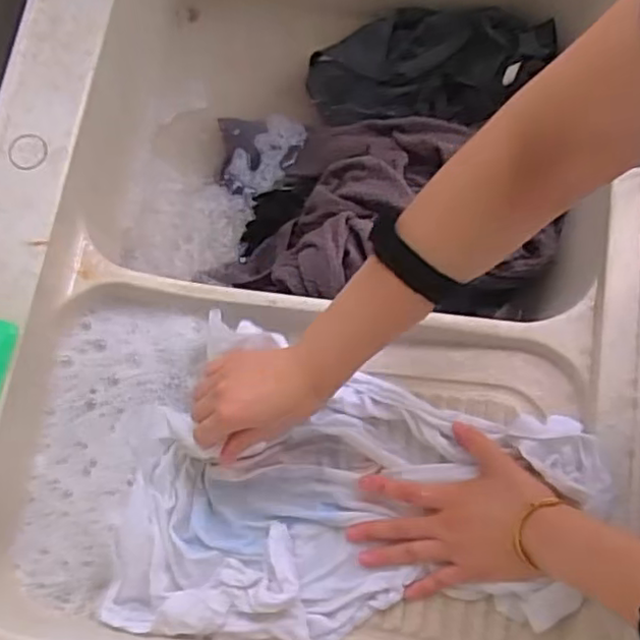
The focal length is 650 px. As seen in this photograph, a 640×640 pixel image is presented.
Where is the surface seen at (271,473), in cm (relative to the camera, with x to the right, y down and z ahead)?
(-4.6, 14.3, 59.0)

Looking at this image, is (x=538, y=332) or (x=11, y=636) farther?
(x=538, y=332)

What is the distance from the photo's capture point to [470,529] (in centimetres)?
52.4

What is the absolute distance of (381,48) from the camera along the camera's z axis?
0.819m

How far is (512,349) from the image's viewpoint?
607 mm

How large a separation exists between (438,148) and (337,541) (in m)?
0.412

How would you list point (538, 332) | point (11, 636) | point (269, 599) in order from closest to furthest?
1. point (11, 636)
2. point (269, 599)
3. point (538, 332)

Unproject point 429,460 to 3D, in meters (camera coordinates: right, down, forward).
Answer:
(0.095, 0.125, 0.575)

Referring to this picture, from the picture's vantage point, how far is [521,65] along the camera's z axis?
79.2 cm

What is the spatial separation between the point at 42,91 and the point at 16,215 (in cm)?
12.5

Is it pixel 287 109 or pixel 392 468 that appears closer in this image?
pixel 392 468

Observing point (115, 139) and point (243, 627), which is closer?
point (243, 627)

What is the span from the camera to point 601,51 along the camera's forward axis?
1.131ft

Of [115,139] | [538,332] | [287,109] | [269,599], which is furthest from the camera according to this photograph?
[287,109]

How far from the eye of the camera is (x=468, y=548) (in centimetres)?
52.5

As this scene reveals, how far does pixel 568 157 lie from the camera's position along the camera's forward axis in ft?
1.212

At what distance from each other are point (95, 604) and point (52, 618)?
4.0 centimetres

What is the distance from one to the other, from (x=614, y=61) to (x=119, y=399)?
0.474m

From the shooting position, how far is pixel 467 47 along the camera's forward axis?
803 millimetres

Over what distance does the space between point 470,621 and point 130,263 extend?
1.648ft

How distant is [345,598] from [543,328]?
0.294 meters

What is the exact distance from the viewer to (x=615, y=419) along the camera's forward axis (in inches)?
21.68

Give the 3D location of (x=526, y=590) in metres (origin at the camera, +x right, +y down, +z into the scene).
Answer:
(0.161, 0.215, 0.513)
